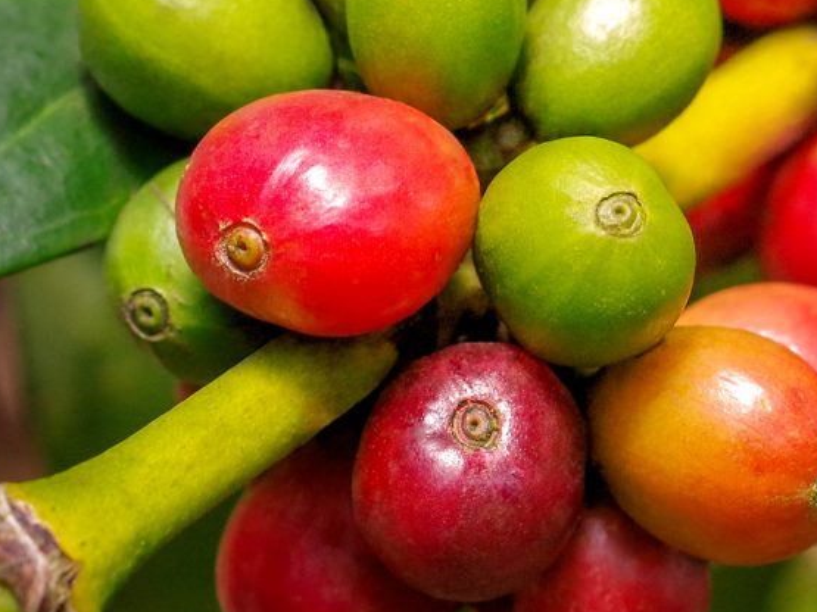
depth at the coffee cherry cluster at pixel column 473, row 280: 12.4 cm
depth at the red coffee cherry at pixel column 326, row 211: 11.3 cm
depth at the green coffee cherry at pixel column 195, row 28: 12.6 cm
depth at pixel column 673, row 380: 11.9 cm
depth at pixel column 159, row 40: 12.6 cm
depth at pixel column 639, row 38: 12.4 cm
